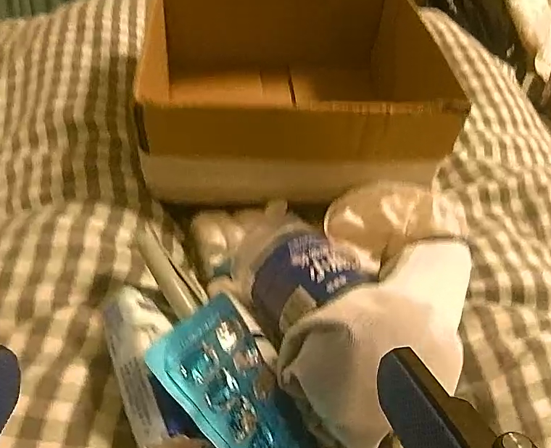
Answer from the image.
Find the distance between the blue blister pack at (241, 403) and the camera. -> 15.6 centimeters
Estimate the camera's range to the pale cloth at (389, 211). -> 26.5 centimeters
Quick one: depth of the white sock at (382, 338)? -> 16.4 centimeters
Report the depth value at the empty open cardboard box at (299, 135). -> 26.0 centimeters
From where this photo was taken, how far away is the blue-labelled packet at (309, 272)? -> 23.8 centimeters
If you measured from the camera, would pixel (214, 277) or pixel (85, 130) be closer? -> pixel (214, 277)
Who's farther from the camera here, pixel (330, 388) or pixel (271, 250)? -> pixel (271, 250)
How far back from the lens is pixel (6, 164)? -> 31.4 centimeters
